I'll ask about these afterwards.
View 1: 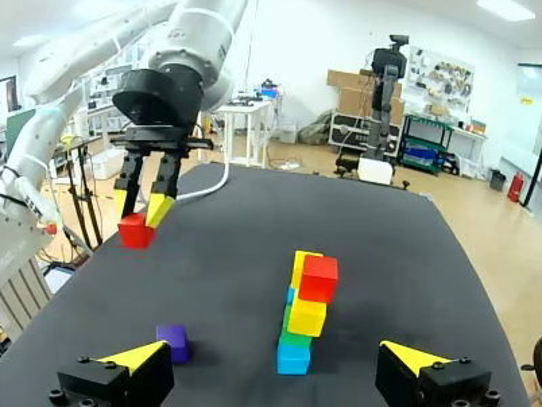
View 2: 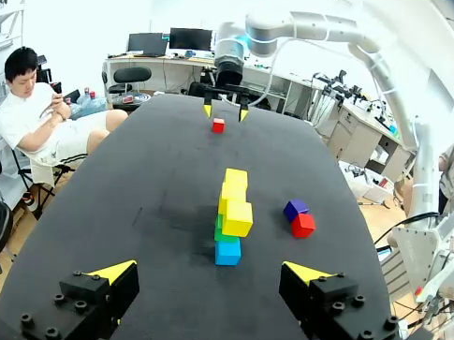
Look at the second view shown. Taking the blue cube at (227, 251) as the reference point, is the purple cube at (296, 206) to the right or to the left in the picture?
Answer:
Right
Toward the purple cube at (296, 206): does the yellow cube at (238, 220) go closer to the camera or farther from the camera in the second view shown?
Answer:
Farther
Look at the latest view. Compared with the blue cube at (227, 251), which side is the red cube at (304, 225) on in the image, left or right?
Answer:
Right
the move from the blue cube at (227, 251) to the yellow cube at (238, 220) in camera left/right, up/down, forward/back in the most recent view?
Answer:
0.8 cm right; 4.6 cm up; 3.5 cm back
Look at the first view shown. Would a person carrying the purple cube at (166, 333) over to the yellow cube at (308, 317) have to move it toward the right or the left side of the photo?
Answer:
Right
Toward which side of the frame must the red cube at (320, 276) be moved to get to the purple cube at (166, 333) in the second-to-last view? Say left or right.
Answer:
Left
